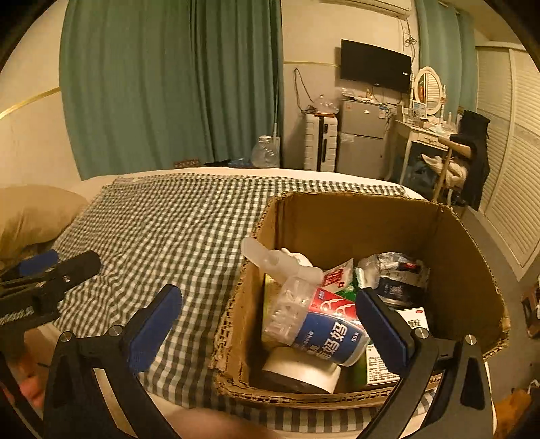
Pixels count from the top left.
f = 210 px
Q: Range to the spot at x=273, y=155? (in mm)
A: About 1639 mm from the camera.
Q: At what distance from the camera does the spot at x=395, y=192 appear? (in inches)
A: The camera is 19.6 in from the spot at x=395, y=192.
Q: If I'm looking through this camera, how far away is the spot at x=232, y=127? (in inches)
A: Around 80.3 in.
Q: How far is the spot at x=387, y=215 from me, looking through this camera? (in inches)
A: Roughly 9.9 in.
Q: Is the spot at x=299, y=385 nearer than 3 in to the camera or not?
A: No.
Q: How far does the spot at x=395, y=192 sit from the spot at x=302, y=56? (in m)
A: Best guess: 1.801 m.
